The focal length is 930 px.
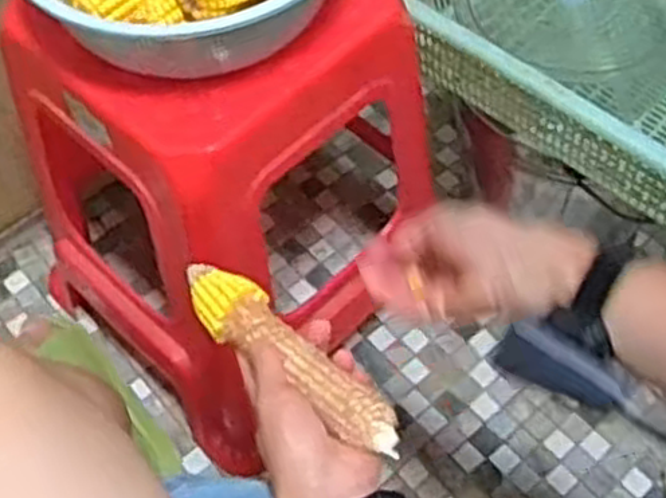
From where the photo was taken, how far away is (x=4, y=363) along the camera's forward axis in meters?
0.52

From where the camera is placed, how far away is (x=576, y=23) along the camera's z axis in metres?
1.00

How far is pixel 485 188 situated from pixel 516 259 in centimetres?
59.3

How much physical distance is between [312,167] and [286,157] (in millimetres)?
496

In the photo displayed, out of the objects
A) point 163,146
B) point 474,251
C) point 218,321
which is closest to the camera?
point 474,251

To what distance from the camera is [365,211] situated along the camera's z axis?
1297mm

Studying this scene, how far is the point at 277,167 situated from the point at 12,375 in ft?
1.17

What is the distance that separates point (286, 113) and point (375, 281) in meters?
0.24

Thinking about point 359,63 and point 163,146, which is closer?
point 163,146

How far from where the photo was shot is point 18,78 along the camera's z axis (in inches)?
34.82

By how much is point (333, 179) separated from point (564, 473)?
500 millimetres

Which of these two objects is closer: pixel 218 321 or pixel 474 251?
pixel 474 251

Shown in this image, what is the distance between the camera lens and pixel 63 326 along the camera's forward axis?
102.6cm

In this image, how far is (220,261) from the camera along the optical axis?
80.8 cm

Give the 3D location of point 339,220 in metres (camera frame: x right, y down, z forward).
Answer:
(0.008, -0.040, 1.285)

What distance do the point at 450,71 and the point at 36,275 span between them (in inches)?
25.24

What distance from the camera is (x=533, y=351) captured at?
50.9 centimetres

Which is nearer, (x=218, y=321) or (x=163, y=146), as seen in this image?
(x=218, y=321)

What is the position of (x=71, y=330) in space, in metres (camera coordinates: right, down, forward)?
(-0.281, 0.086, 1.023)

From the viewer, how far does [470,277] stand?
1.927 ft

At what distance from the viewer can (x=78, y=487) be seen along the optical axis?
0.49 m

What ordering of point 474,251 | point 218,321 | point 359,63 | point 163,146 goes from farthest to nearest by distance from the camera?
point 359,63 > point 163,146 > point 218,321 > point 474,251

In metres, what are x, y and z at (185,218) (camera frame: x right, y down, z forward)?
(-0.126, -0.028, 0.803)
